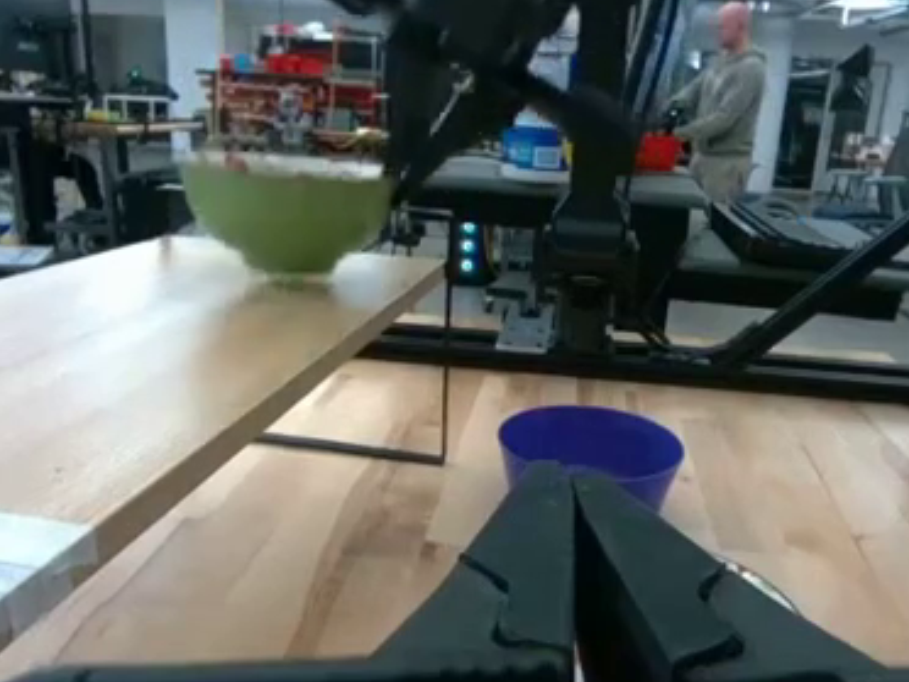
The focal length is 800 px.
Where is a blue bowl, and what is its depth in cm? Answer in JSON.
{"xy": [592, 438], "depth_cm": 56.3}
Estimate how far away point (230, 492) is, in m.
0.521
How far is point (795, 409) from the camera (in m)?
0.752
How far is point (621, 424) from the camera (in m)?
0.564
